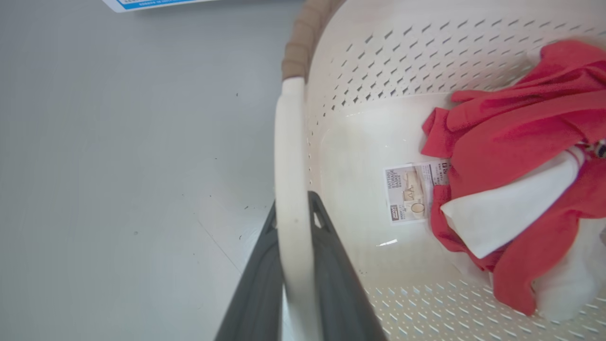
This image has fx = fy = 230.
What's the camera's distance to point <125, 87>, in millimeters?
Approximately 225 mm.

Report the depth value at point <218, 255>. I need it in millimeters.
Somewhere near 223 mm.

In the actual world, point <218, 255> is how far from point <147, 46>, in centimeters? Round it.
I get 22 cm.

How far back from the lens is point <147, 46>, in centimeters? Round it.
Depth: 23 cm.

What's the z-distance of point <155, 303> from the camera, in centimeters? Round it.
Point <155, 303> sits about 22 cm away.

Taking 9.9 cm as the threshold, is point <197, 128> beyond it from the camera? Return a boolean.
True

